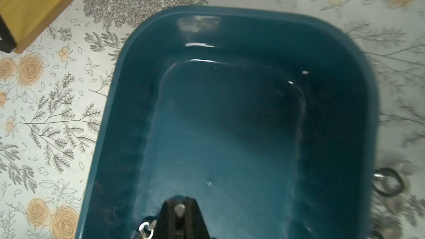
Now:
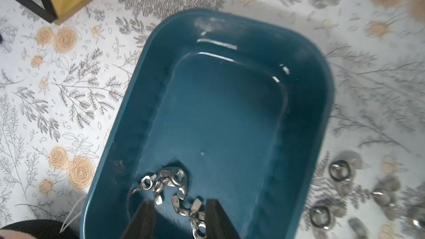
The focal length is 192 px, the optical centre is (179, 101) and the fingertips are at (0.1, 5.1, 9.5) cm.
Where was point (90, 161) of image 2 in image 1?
[76, 211]
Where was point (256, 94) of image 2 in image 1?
[264, 100]
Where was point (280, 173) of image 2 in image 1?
[312, 197]
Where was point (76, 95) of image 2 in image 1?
[50, 133]
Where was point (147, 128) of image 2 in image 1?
[138, 161]
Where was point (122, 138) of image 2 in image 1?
[109, 178]
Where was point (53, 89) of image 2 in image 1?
[23, 129]
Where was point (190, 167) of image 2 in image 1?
[197, 202]
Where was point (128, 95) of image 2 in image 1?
[106, 123]
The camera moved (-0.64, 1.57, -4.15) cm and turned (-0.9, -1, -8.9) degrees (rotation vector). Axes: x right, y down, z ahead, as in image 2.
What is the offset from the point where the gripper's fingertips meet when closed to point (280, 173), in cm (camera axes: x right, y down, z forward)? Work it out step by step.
Same point in image 1: (312, 197)
Lens distortion: small
Without the rotation = (312, 197) rotated by (0.9, 1, 8.9) degrees = (299, 214)
Shift in y = 214 - 173 = 41 px
Pixels from centre = 214 - 101 = 113 px
Depth = (focal length * move down - pixels from centre * move ahead) / shift = (192 * 1.57 - 113 * (-4.15)) / 41 = (301.44 - (-468.95)) / 41 = 770.39 / 41 = 18.8 cm
Right of the camera ~ 9.9 cm
Down from the camera ~ 6.6 cm
Offset = (right, down, depth) - fingertips = (9.9, 6.6, 18.8) - (0.1, 5.1, 9.5) = (9.8, 1.5, 9.3) cm
Between the fingers? no
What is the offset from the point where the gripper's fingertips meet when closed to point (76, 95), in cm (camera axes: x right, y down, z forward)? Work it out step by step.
Same point in image 1: (50, 133)
Lens distortion: small
Without the rotation = (50, 133) rotated by (0.9, 1, 8.9) degrees = (52, 110)
Shift in x = 52 - 76 = -24 px
Pixels from centre = 52 - 179 = -127 px
Depth = (focal length * move right - pixels from centre * move ahead) / shift = (192 * (-0.64) - (-127) * (-4.15)) / (-24) = (-122.88 - 527.05) / (-24) = -649.93 / (-24) = 27.1 cm
Right of the camera = (x - centre x) * depth / focal length = (76 - 179) * 27.1 / 192 = -14.5 cm
Down from the camera = (y - centre y) * depth / focal length = (95 - 101) * 27.1 / 192 = -0.8 cm
Offset = (right, down, depth) - fingertips = (-14.5, -0.8, 27.1) - (0.1, 5.1, 9.5) = (-14.6, -5.9, 17.6) cm
Between the fingers? no
